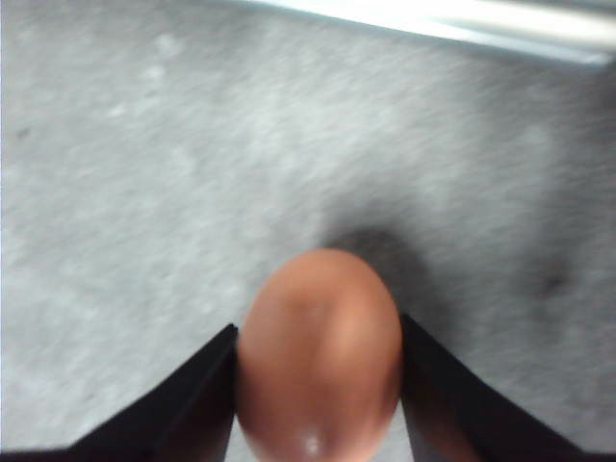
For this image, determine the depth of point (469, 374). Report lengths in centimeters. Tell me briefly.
Point (469, 374) appears at a camera distance of 8.9 cm.

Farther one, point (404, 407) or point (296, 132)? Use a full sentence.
Of point (404, 407) and point (296, 132), the one sitting further away is point (296, 132).

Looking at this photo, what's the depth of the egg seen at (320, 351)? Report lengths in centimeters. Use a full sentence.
The scene depth at the egg seen at (320, 351) is 9.5 cm.

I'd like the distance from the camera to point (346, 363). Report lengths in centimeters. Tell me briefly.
Point (346, 363) is at a depth of 9.4 cm.

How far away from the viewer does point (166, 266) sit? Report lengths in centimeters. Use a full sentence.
From the viewpoint of this photo, point (166, 266) is 15.0 cm away.

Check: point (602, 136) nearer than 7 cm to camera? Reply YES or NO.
NO

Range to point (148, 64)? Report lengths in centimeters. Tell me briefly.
Along the camera's viewing axis, point (148, 64) is 15.7 cm out.

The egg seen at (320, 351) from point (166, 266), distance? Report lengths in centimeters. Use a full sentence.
Taking depth into account, the egg seen at (320, 351) and point (166, 266) are 7.7 cm apart.

